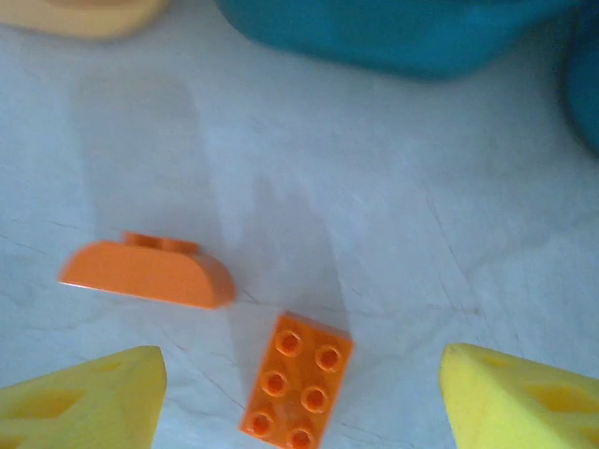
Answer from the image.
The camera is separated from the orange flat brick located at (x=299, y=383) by 14.0 centimeters.
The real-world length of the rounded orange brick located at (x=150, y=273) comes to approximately 6.4 centimeters.
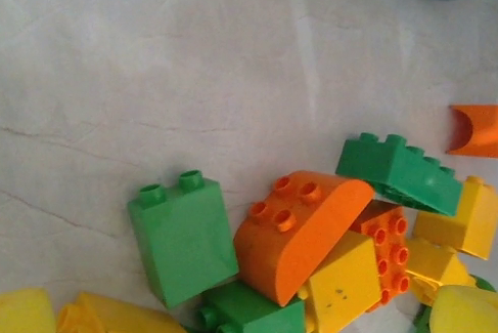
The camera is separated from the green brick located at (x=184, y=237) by 14.3 centimeters.
